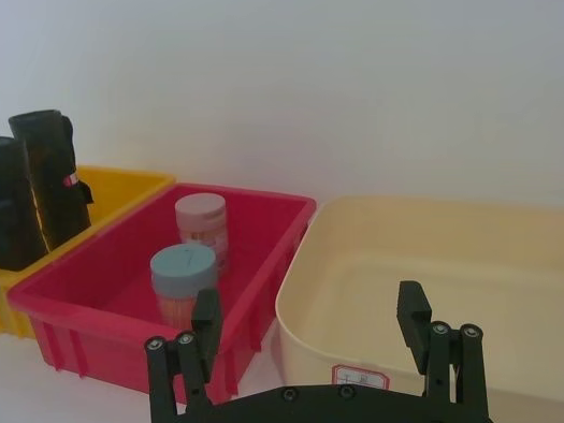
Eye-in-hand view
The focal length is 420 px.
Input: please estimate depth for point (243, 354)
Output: ~32 cm
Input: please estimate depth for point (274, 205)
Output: ~47 cm
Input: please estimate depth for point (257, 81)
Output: ~49 cm
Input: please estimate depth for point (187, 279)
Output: ~31 cm
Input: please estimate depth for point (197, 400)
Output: ~13 cm
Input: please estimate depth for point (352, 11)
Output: ~42 cm
